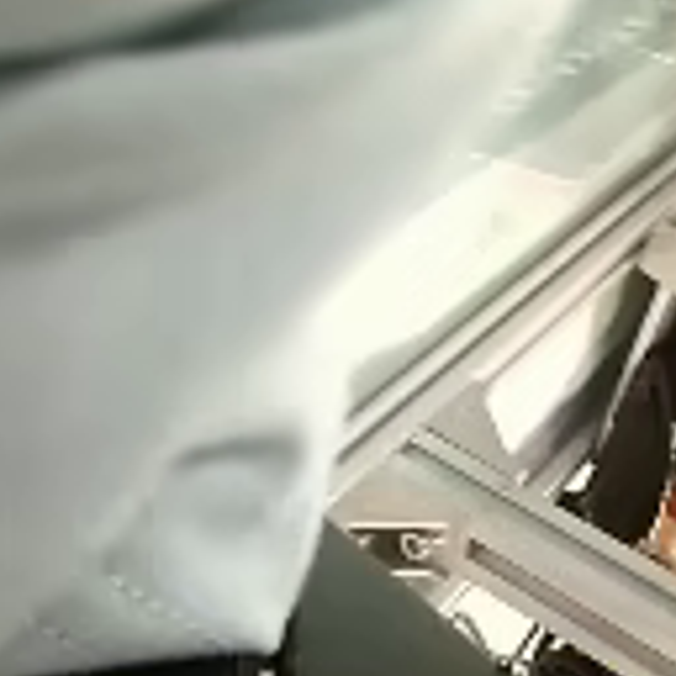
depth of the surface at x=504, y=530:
0.475 meters.
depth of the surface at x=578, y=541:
0.470 meters.
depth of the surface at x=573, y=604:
0.464 meters.
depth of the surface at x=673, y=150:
0.513 meters.
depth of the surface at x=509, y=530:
0.474 meters.
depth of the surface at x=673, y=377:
0.634 meters.
